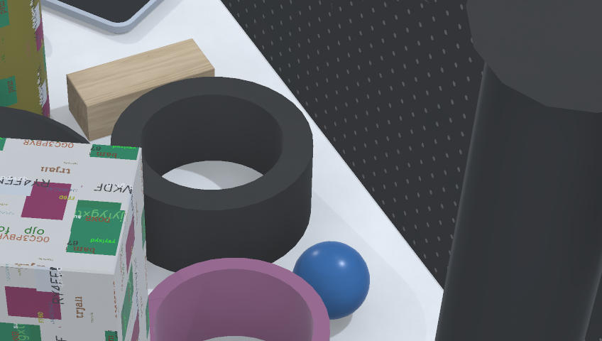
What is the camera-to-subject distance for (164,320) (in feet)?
3.030

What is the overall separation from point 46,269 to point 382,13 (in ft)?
3.147

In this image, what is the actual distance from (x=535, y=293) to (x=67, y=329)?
22.2 cm

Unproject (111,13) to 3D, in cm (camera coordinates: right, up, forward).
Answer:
(-11.4, 9.4, 114.4)

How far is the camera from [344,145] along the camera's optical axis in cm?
183.0

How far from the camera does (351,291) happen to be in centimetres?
94.9

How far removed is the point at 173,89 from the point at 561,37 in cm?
52.2

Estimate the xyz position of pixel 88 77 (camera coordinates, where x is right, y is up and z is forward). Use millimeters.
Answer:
(-120, 52, 1070)

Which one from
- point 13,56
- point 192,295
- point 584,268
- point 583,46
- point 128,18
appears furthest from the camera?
point 128,18

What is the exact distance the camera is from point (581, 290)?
0.619m

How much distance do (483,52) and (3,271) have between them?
0.268 metres

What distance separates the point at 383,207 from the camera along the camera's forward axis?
1.787 m

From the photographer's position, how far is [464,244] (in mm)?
619

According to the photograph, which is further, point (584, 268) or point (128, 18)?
point (128, 18)

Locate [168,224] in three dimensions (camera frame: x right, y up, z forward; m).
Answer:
(-0.068, -0.027, 0.973)

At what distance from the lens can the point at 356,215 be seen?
1.030 meters

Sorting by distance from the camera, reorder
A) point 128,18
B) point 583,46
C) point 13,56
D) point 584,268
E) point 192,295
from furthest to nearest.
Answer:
point 128,18 → point 13,56 → point 192,295 → point 584,268 → point 583,46

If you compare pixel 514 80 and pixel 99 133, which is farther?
pixel 99 133

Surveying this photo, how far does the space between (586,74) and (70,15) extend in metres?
0.658

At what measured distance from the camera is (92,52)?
1.129 metres

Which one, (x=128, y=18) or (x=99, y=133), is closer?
(x=99, y=133)

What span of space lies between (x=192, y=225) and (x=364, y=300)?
97 millimetres

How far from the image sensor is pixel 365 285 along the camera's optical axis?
37.65 inches
